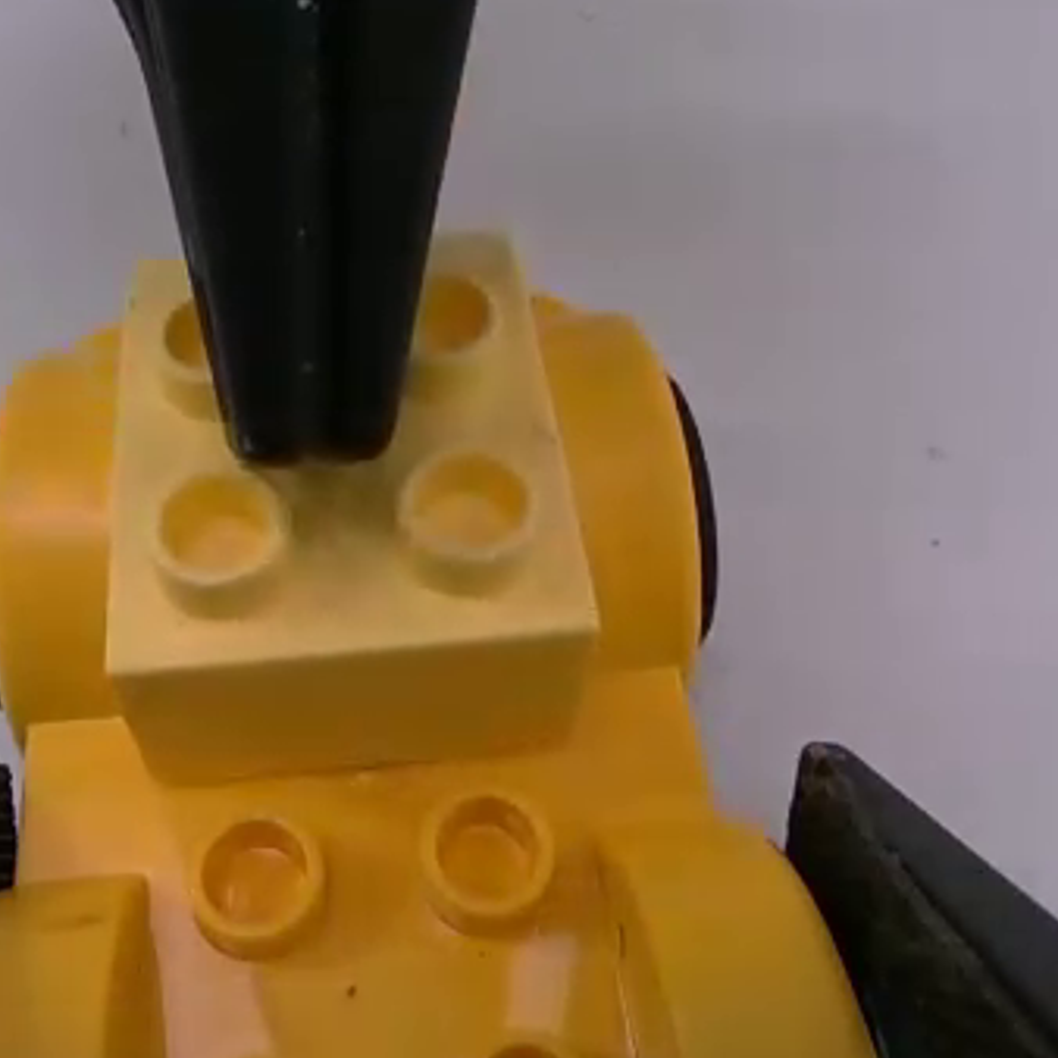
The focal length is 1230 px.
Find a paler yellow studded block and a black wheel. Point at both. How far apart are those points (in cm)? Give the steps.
Paler yellow studded block: at (377, 611), depth ~ 7.5 cm
Black wheel: at (690, 430), depth ~ 10.2 cm
Offset in the image plane ~ 2.7 cm
Depth offset = 10.2 - 7.5 = 2.7 cm
Total distance = sqrt(offset in the image plane**2 + depth offset**2) = sqrt(2.7**2 + 2.7**2) = 3.8 cm
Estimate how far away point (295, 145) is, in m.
0.07
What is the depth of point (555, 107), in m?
0.17
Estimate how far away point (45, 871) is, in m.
0.08
